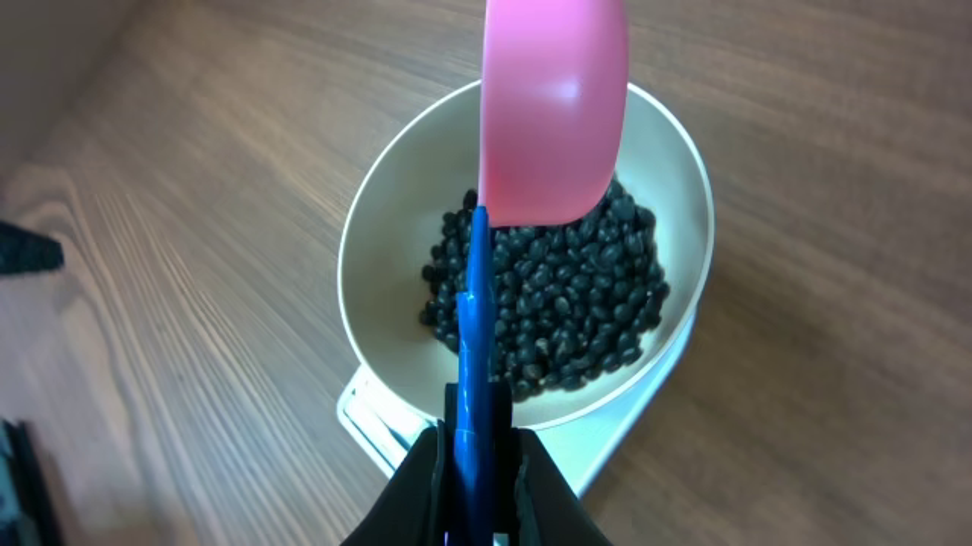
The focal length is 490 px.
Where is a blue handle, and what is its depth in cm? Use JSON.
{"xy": [477, 335], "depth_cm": 9.0}
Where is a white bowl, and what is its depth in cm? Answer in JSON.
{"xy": [419, 179], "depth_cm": 27.0}
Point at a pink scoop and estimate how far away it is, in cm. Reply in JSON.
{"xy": [555, 50], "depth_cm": 10.4}
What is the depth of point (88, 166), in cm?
60.0
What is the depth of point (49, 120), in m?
0.69
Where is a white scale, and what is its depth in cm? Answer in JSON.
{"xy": [383, 425], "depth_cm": 30.0}
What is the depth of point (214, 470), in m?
0.37
